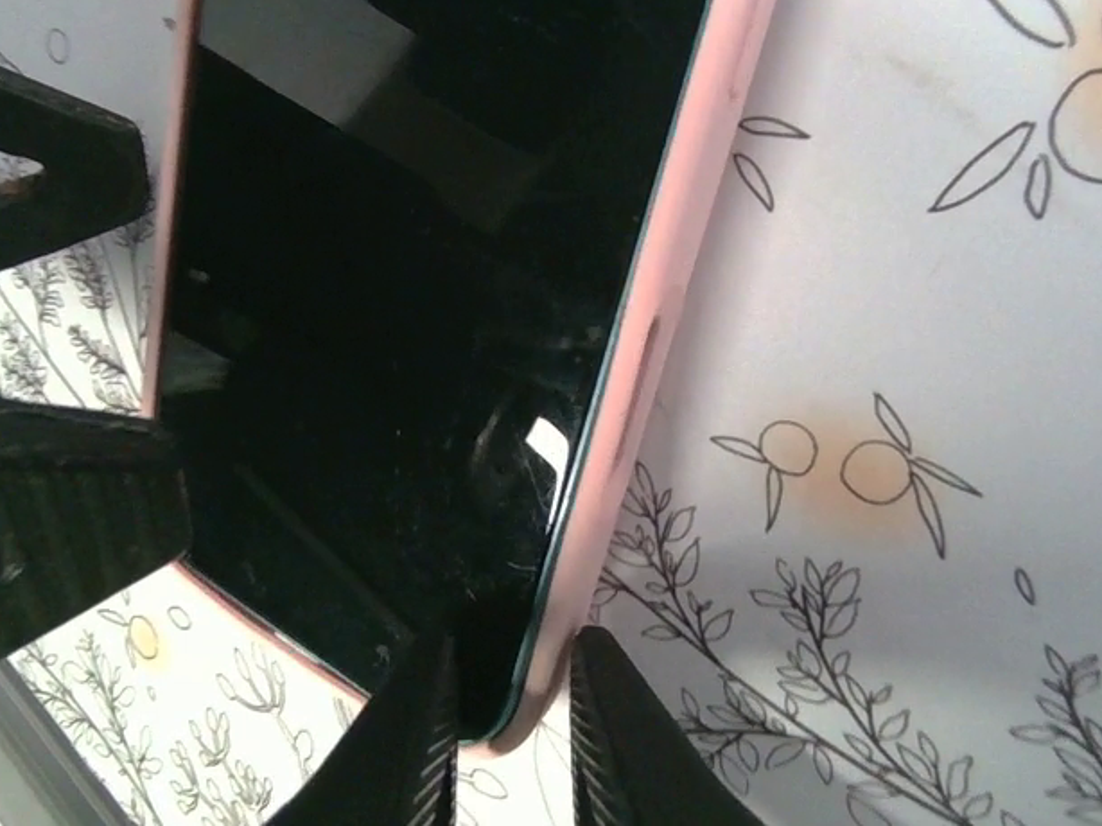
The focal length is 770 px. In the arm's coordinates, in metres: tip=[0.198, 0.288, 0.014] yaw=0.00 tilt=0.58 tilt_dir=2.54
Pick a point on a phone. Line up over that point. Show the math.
Phone: at (463, 121)
Spot straight below the gripper: (523, 676)
Gap right in the picture: about -0.003 m
Gap up in the picture: about 0.065 m
Picture right, in the arm's axes = (cos(yaw), sin(yaw)) = (cos(0.00), sin(0.00)) = (1.000, 0.000)
Picture up, in the arm's axes = (-sin(yaw), cos(yaw)) = (0.000, 1.000)
Move = gap right * picture right + gap up * picture up = -0.003 * (1.000, 0.000) + 0.065 * (0.000, 1.000) = (-0.003, 0.065) m
Goal = tip + move = (0.198, 0.288) + (-0.003, 0.065) = (0.195, 0.353) m
Distance to move = sqrt((-0.003)^2 + 0.065^2) = 0.065 m
Lined up already (within 0.02 m)? 0.065 >= 0.02, so no
